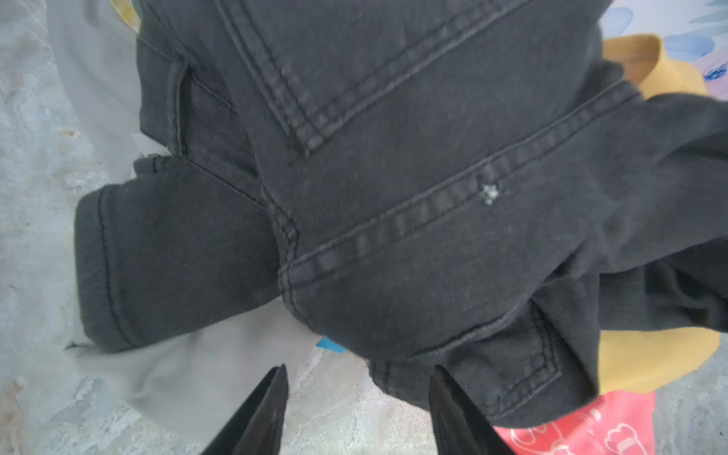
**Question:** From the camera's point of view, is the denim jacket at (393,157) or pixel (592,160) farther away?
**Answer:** Pixel (592,160) sits farther back.

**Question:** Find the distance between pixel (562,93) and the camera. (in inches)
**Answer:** About 4.6 inches.

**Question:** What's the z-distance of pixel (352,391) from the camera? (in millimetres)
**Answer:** Its depth is about 205 millimetres.

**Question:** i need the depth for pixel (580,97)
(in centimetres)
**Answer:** I'd say 12.9 centimetres.

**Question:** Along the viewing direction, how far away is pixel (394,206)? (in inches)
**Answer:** Close to 3.5 inches.

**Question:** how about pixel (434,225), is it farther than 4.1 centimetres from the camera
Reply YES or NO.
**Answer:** YES

